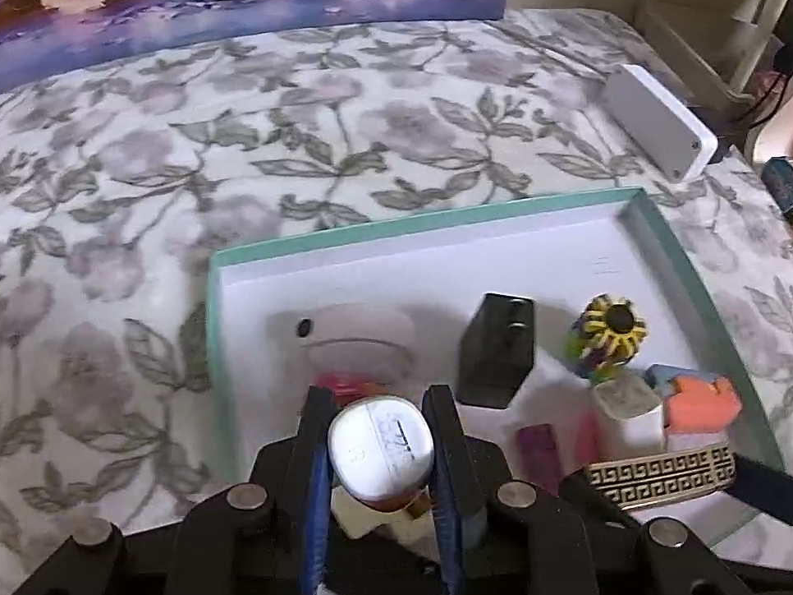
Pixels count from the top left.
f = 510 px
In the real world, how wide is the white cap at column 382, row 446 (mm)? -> 20 mm
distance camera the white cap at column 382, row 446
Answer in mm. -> 94 mm
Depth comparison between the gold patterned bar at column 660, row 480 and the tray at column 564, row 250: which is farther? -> The tray
